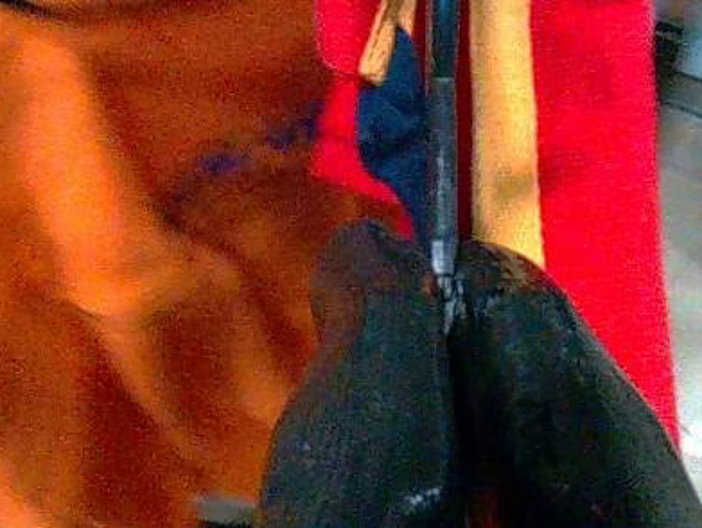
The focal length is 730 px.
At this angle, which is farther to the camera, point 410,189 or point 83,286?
point 83,286

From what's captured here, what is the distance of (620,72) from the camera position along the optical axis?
4.80 inches

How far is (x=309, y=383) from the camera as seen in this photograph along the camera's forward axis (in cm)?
7.1

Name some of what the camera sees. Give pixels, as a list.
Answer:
- thin dark hanger (442, 40)

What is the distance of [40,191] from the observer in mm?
252

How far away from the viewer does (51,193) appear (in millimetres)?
253

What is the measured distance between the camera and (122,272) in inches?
10.80

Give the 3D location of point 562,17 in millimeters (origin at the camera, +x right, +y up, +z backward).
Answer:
(37, 43, -122)

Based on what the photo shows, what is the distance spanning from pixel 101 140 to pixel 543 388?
222 mm

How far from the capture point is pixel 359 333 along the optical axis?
0.235 feet

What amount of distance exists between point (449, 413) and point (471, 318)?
0.046 ft

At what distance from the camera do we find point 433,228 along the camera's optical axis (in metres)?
0.098

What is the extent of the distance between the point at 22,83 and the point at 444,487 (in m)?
0.224

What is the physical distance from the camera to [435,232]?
0.097 meters

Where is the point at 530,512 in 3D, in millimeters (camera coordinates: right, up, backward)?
(15, -20, -61)

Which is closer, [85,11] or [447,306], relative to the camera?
[447,306]

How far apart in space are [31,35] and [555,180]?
18.5 centimetres

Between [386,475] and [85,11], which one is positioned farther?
[85,11]
